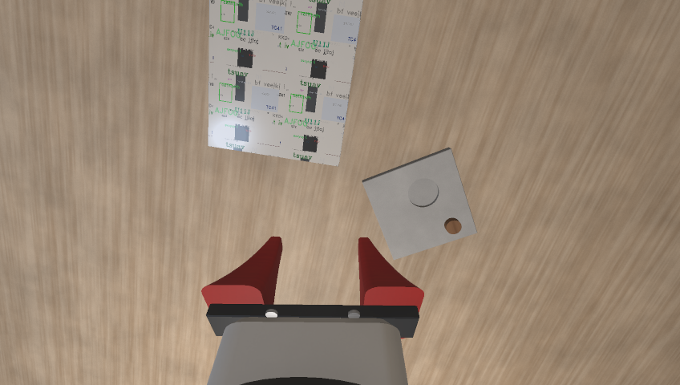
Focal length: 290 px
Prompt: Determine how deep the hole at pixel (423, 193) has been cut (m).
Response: 0.004

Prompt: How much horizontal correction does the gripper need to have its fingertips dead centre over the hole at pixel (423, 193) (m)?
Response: 0.090

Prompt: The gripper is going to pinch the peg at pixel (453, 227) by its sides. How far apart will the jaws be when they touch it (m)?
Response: 0.016

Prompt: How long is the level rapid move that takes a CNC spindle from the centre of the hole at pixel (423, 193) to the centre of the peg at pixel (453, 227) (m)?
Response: 0.048

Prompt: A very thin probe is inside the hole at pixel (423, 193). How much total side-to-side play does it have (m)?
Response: 0.032

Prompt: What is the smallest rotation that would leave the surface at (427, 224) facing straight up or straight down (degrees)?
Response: 0

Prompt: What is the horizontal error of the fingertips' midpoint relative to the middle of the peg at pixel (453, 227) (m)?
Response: 0.132

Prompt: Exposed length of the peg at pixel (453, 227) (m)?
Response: 0.007

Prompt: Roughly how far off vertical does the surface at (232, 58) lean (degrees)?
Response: 90

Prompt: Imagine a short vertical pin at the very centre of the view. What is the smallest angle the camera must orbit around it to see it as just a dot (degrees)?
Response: 18

